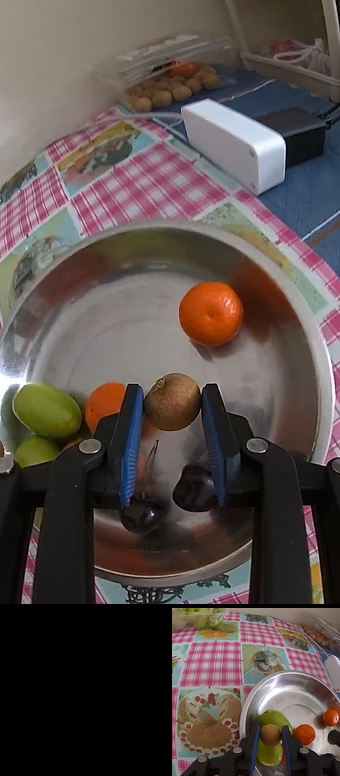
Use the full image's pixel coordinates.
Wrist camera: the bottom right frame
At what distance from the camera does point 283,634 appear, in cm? Close to 34.1 cm.
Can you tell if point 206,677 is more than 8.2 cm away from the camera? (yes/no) Yes.
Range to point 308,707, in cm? I'd say 22.4 cm.
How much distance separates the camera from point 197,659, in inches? It's 8.6 in away.
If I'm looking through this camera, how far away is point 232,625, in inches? Around 12.0 in.
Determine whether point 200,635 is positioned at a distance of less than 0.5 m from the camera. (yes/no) Yes.
